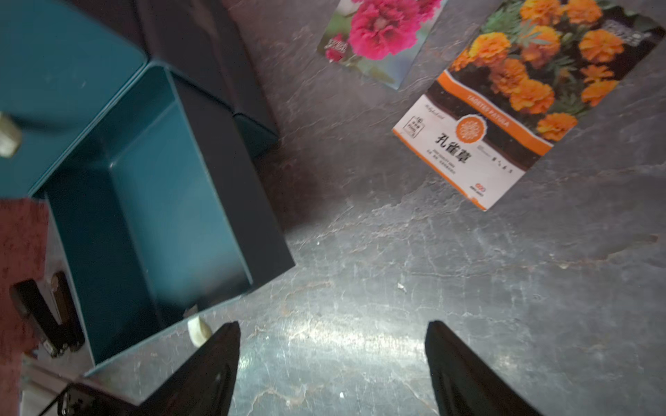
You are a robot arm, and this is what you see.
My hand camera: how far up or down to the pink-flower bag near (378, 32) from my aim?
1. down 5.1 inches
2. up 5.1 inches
2.
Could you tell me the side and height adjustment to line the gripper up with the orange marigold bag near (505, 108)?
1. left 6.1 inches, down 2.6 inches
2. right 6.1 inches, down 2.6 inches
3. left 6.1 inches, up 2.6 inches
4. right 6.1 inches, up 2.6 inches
4.
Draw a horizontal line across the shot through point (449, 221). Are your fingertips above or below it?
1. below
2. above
1.
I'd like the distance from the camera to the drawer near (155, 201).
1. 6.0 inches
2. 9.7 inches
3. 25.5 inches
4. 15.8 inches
2.
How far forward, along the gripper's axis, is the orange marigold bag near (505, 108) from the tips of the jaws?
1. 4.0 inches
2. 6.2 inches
2.
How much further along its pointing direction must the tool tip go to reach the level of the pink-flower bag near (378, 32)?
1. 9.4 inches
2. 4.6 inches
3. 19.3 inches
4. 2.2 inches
1.
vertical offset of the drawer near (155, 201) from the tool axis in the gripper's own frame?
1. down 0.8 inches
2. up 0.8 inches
1.
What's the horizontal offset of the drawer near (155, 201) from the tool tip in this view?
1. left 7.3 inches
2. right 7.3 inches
1.
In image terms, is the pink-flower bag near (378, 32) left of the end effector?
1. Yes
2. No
2.
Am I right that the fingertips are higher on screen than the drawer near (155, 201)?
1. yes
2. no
2.
